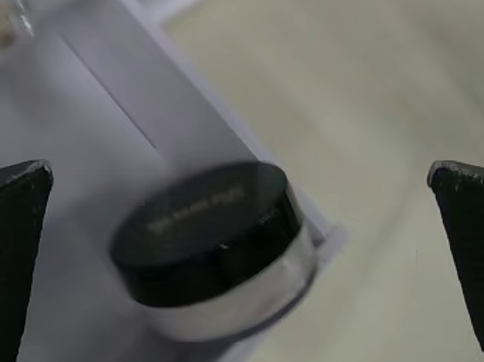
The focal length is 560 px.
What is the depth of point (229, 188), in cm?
16.8
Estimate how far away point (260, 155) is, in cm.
18.4
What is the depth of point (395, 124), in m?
0.315
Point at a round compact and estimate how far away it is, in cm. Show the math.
Position in the image: (216, 257)
Endpoints: (133, 298), (301, 214)
Size in pixels = sqrt((301 - 133)**2 + (298 - 214)**2) = 188 px
True size ~ 5.1 cm
Distance = focal length * true size / size in pixels = 560 * 5.1 / 188 = 15.2 cm
